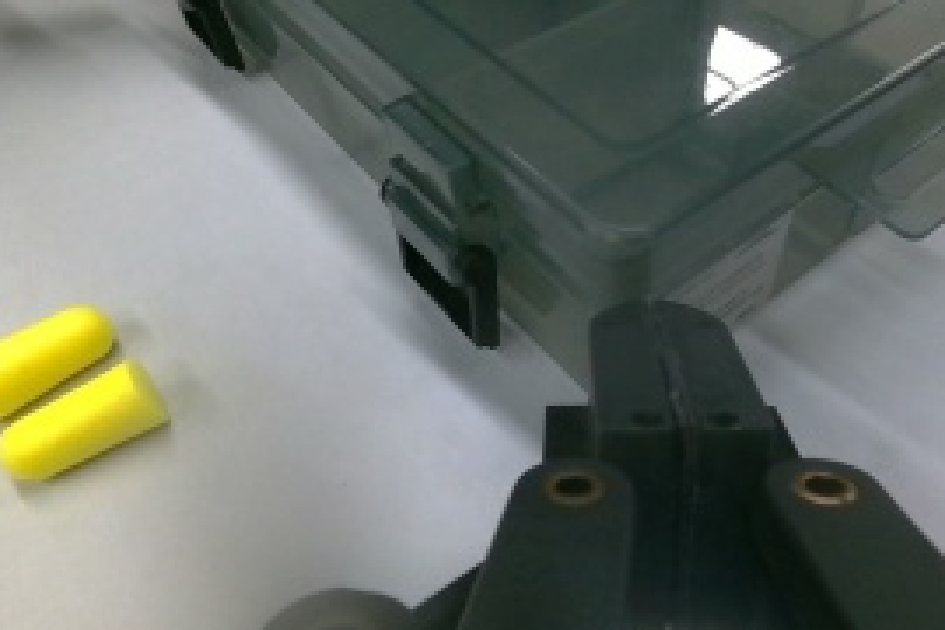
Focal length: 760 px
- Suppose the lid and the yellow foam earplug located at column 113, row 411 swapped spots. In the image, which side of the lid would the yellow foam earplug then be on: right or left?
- right
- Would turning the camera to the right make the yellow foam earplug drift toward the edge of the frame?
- yes
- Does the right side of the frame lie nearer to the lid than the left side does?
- yes
